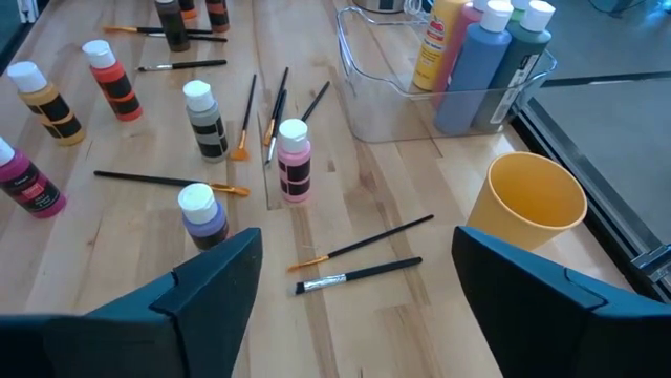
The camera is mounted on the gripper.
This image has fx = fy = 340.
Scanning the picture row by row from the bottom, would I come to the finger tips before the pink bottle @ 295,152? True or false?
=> True.
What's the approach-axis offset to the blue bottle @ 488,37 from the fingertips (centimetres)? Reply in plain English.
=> The gripper's remaining advance to be level with the blue bottle @ 488,37 is 30.3 cm.
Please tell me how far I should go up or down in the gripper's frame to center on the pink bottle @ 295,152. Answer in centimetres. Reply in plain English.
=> The TCP, moving up or down in the tool frame to center on the pink bottle @ 295,152, needs to go 2.9 cm down.
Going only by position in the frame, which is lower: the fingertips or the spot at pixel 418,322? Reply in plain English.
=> The spot at pixel 418,322 is lower in the frame.
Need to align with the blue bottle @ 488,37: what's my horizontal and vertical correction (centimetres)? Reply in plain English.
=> Getting the TCP in line with the blue bottle @ 488,37 takes 15.6 cm to the right and 7.8 cm up.
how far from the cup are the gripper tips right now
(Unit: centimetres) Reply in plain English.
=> The straight-line distance between the gripper tips and the cup is 28.8 cm.
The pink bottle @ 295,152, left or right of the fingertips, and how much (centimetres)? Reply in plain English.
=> The sideways correction needed to align the end effector with the pink bottle @ 295,152 is 4.8 cm to the left.
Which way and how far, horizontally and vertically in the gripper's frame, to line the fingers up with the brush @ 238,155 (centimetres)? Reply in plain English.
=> The alignment correction needed for the brush @ 238,155 in the tool frame is 12.9 cm to the left and 5.7 cm down.
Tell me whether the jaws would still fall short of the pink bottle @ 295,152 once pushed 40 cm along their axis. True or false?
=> false
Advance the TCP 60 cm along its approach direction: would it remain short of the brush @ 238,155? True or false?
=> false
